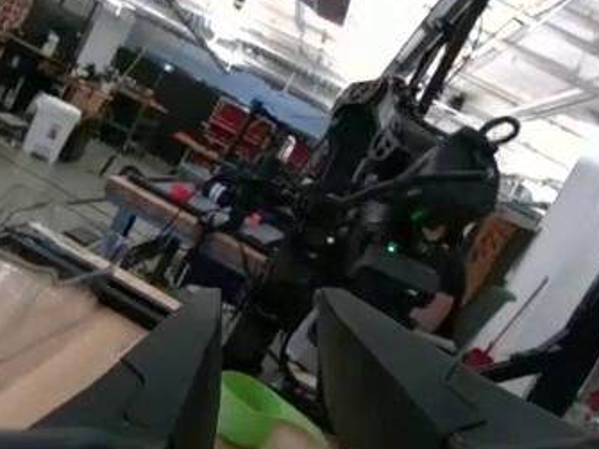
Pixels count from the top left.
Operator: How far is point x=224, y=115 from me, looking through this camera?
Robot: 16.6 feet
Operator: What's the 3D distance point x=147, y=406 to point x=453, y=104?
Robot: 17.6 feet
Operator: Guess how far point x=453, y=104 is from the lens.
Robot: 16.9 feet
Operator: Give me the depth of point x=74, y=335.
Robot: 2.1 feet
